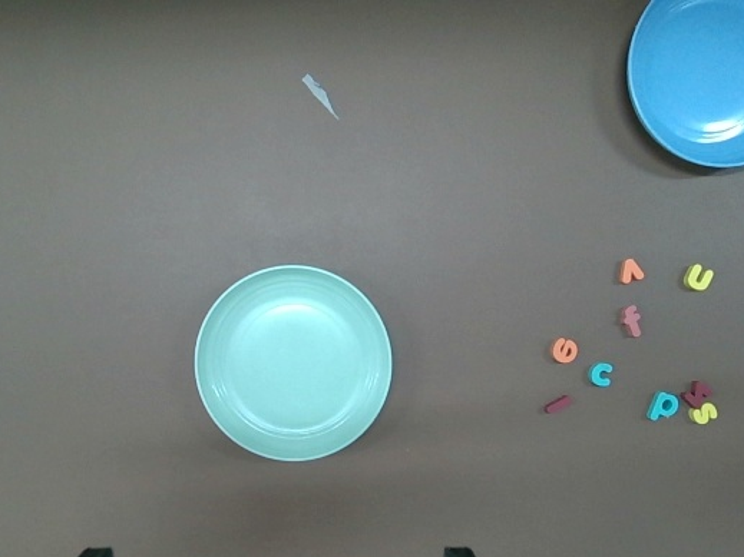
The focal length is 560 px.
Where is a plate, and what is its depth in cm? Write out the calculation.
Pixel: (293, 344)
Edge pixels: (195, 362), (390, 362)
Apparent size = 390 − 195 = 195 px
Physical size ≈ 19.6 cm
Depth = focal length × physical size ÷ apparent size = 560 × 19.6 ÷ 195 = 56.3 cm
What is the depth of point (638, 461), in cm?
59.5
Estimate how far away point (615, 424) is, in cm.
59.1
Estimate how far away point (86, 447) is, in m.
0.587
